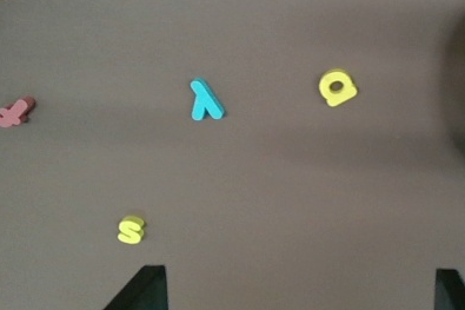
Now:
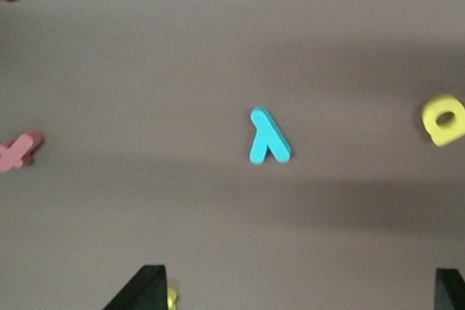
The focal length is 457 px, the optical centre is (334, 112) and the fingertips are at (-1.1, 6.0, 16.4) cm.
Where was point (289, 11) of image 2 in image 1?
[215, 6]
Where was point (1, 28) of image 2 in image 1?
out of view
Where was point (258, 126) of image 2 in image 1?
[197, 92]
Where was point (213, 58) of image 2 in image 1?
[161, 41]
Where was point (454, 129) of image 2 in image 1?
[343, 94]
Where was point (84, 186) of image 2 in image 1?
[68, 139]
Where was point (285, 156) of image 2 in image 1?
[219, 115]
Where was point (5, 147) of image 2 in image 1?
[6, 109]
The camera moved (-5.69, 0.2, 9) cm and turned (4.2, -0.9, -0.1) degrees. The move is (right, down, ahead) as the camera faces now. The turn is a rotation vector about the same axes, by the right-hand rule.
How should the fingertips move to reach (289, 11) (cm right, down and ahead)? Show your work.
Same point in image 1: (215, 6)
Lens distortion: small
Without the rotation = (215, 6) rotated by (-4.2, 0.9, 0.1) degrees = (224, 41)
Parallax in x = 224 - 289 = -65 px
Pixels from centre = 224 - 334 = -110 px
Depth = (focal length · move right - pixels from centre · move ahead) / parallax = (457 · (-5.69) - (-110) · 9) / (-65) = (-2600.33 - (-990)) / (-65) = -1610.33 / (-65) = 24.8 cm
Right of the camera = (x - centre x) · depth / focal length = (289 - 334) · 24.8 / 457 = -2.4 cm
Down from the camera = (y - centre y) · depth / focal length = (11 - 112) · 24.8 / 457 = -5.5 cm
Offset = (right, down, depth) - fingertips = (-2.4, -5.5, 24.8) - (-1.1, 6.0, 16.4) = (-1.3, -11.5, 8.4) cm
Between the fingers? no
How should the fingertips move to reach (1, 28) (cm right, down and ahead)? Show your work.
Same point in image 1: out of view, so can't triangulate
Depth by eye ≈ 25.5 cm
Right of the camera ≈ -18.8 cm
Down from the camera ≈ -4.7 cm
Offset = (right, down, depth) - fingertips = (-18.8, -4.7, 25.5) - (-1.1, 6.0, 16.4) = (-17.7, -10.7, 9.1) cm
Between the fingers? no
